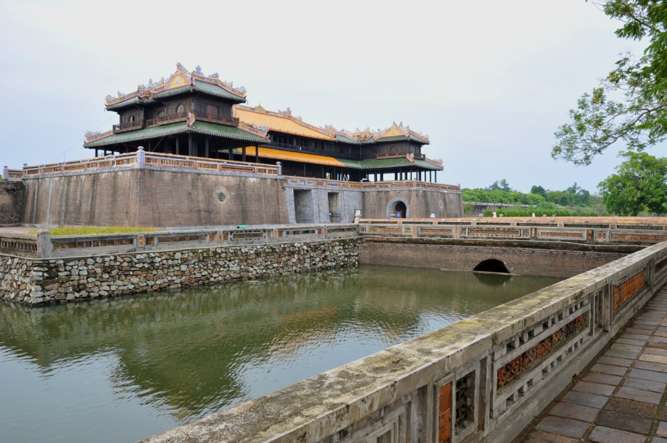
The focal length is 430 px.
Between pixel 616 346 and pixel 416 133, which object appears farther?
pixel 416 133

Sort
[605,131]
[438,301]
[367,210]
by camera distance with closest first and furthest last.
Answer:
[605,131]
[438,301]
[367,210]

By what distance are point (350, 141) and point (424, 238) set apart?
20.1 metres

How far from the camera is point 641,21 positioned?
926 cm

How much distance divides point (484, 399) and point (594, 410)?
4.74 feet

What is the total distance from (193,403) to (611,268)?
723 cm

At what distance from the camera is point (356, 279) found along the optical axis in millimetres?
20203

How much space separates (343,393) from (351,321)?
10933mm

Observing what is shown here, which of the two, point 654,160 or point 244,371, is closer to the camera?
point 244,371

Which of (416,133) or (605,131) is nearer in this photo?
(605,131)

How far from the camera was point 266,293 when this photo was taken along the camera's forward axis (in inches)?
650

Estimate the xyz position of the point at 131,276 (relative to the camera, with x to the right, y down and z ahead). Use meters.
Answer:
(-7.06, 1.92, 15.10)

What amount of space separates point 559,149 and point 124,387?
46.5 feet

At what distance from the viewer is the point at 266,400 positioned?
2.34 metres

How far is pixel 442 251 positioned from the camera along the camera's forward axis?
21.8 m

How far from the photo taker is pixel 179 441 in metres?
2.02

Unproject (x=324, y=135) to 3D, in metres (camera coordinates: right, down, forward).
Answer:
(-0.77, -7.58, 38.28)

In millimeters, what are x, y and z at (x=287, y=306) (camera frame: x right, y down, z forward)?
(-1569, 2900, 14750)

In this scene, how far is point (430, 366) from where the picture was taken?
2648 millimetres

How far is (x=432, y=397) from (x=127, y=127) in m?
30.9

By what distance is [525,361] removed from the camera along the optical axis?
3.83 meters

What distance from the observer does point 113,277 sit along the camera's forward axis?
14688mm

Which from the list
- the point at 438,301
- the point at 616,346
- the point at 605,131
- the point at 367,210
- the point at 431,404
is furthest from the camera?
the point at 367,210
